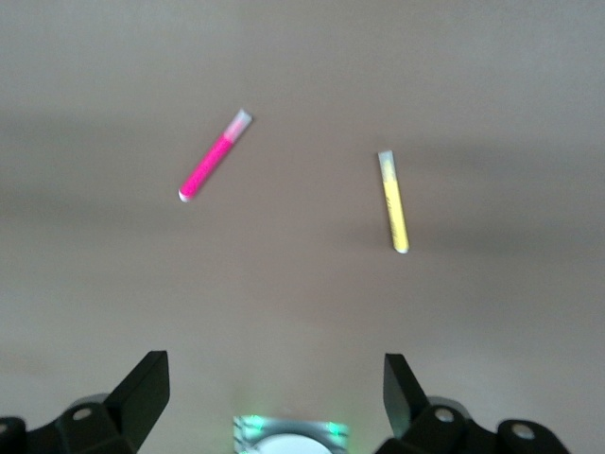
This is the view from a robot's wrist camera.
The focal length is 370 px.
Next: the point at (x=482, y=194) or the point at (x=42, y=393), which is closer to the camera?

the point at (x=482, y=194)

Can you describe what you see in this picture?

Two slim marker-like sticks, one magenta and one yellow, lie apart on a plain greyish surface, with black gripper fingers and part of an object with a white rounded shape and greenish glow at the bottom edge.

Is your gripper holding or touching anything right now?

No, your gripper's fingers are open and don't appear to be holding anything.

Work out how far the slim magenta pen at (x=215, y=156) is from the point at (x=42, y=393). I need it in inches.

about 21.0 in

